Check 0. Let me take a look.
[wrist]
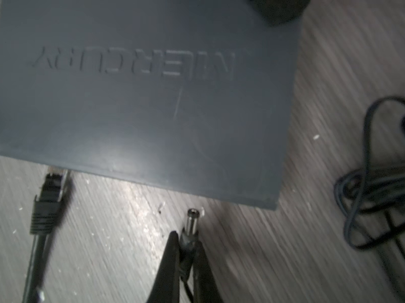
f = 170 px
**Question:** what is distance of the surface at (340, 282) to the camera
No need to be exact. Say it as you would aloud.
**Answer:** Eighty-six millimetres.

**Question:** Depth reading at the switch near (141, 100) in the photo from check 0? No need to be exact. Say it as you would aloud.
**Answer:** Eighty-three millimetres.

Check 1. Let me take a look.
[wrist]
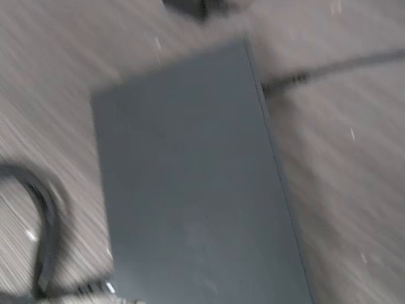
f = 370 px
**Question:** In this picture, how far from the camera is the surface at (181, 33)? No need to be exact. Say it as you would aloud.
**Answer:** Two hundred sixty-eight millimetres.

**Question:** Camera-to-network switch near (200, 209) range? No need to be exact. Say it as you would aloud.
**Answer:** Two hundred three millimetres.

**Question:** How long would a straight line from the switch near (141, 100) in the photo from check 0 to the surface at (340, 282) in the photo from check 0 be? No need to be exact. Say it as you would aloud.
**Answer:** One hundred thirty millimetres.

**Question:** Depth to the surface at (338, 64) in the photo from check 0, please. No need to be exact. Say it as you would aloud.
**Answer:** Ninety millimetres.

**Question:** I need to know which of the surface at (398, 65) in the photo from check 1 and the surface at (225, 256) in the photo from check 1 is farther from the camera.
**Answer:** The surface at (398, 65) in the photo from check 1.

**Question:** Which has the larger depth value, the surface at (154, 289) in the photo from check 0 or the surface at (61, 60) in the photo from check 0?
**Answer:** The surface at (61, 60) in the photo from check 0.

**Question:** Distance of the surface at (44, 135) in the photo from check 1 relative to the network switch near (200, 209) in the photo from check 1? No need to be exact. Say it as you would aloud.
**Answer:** One hundred thirty-nine millimetres.

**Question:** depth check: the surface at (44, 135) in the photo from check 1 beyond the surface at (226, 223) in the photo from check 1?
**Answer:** Yes.

